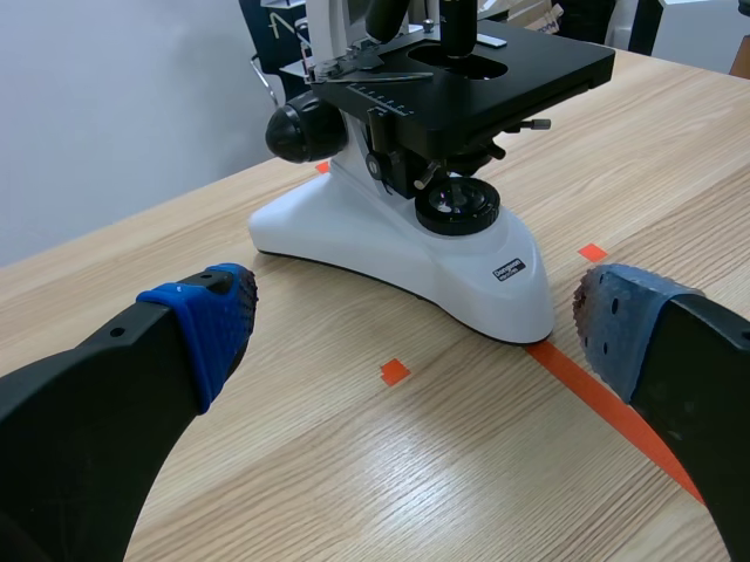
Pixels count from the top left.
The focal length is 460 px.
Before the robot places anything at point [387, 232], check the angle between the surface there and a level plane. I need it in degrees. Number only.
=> 32
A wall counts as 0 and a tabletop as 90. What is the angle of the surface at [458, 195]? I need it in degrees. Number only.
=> 88
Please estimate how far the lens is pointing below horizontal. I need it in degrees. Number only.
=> 43
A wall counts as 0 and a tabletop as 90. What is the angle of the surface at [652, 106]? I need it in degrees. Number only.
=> 90
